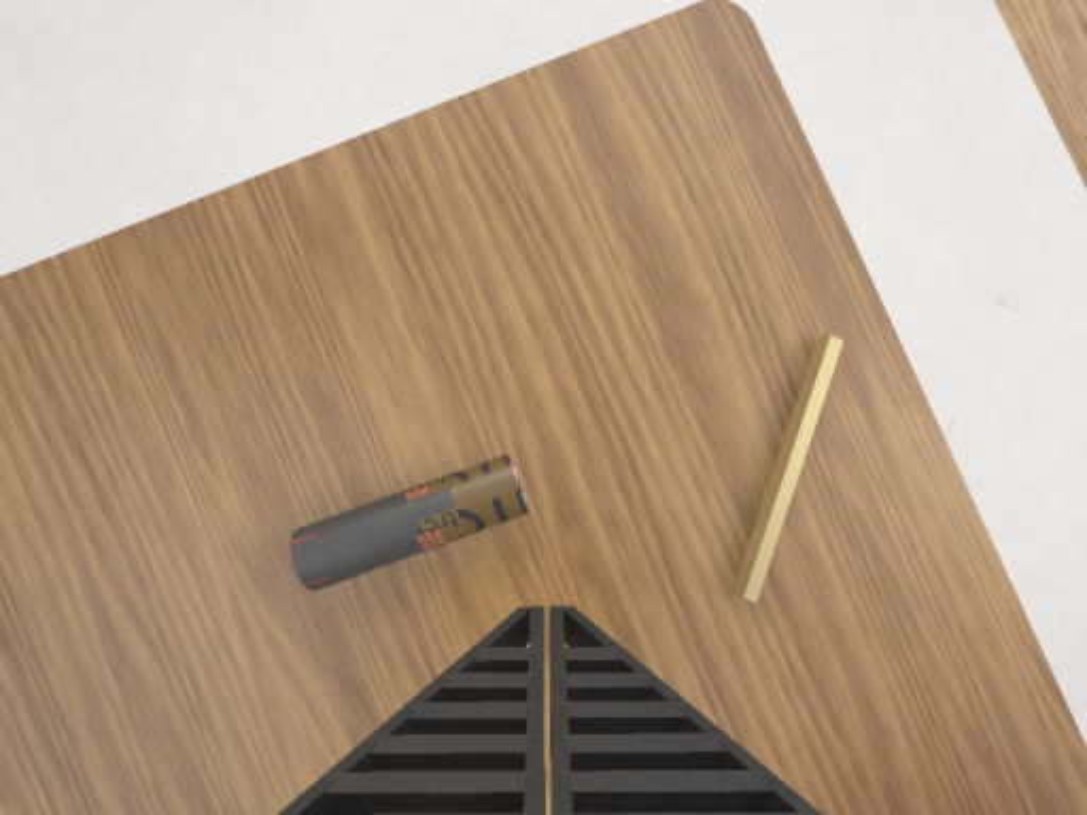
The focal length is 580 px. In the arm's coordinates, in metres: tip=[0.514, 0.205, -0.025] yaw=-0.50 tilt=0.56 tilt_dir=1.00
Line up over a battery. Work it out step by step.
Battery: pixel (408, 523)
Spot straight below the gripper: (536, 559)
Offset right in the picture ≈ -0.027 m
Offset up in the picture ≈ 0.012 m
Picture right, in the arm's axes = (cos(yaw), sin(yaw)) = (cos(-0.50), sin(-0.50)) = (0.878, -0.479)
Picture up, in the arm's axes = (-sin(yaw), cos(yaw)) = (0.479, 0.878)
Move = offset right · picture right + offset up · picture up = -0.027 · (0.878, -0.479) + 0.012 · (0.479, 0.878) = (-0.018, 0.023) m
Target = tip + move = (0.514, 0.205) + (-0.018, 0.023) = (0.496, 0.228) m
Length of the move = √((-0.018)² + 0.023²) = 0.029 m
Lined up before the move (within 0.02 m)? 0.029 ≥ 0.02, so no
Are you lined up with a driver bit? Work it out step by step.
Driver bit: pixel (788, 467)
Spot straight below the gripper: (536, 559)
Offset right in the picture ≈ 0.059 m
Offset up in the picture ≈ 0.022 m
Picture right, in the arm's axes = (cos(yaw), sin(yaw)) = (cos(-0.50), sin(-0.50)) = (0.878, -0.479)
Picture up, in the arm's axes = (-sin(yaw), cos(yaw)) = (0.479, 0.878)
Move = offset right · picture right + offset up · picture up = 0.059 · (0.878, -0.479) + 0.022 · (0.479, 0.878) = (0.062, -0.009) m
Target = tip + move = (0.514, 0.205) + (0.062, -0.009) = (0.576, 0.196) m
Length of the move = √(0.062² + (-0.009)²) = 0.063 m
Lined up (within 0.02 m)? 0.063 ≥ 0.02, so no
